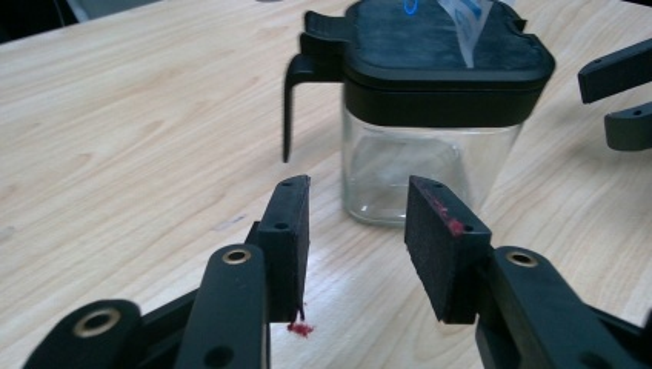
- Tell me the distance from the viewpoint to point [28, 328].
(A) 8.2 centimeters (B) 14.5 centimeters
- (B) 14.5 centimeters
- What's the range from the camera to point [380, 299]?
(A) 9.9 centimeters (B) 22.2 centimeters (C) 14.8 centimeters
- (C) 14.8 centimeters
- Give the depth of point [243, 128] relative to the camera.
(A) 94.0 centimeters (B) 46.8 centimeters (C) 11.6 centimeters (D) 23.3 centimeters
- (D) 23.3 centimeters
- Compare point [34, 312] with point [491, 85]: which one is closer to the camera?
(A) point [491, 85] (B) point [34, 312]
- (A) point [491, 85]
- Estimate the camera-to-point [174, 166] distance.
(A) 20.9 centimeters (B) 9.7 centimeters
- (A) 20.9 centimeters
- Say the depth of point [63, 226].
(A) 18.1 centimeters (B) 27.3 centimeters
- (A) 18.1 centimeters
